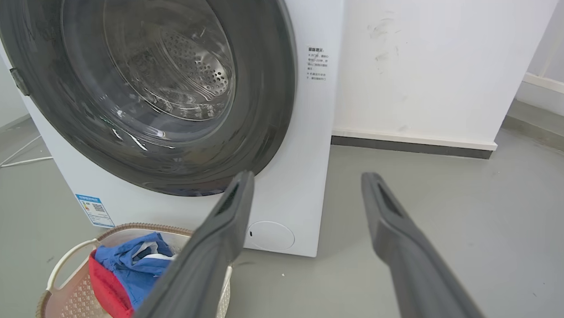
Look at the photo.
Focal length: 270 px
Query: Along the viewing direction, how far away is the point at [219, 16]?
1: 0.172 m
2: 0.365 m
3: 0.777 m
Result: 2
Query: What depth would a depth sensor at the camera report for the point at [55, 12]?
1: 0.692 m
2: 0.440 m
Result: 2
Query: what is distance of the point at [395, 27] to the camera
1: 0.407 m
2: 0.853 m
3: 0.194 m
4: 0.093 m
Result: 2
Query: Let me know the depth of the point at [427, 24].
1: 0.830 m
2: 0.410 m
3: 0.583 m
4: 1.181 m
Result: 1
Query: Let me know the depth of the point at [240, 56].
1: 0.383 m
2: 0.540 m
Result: 1
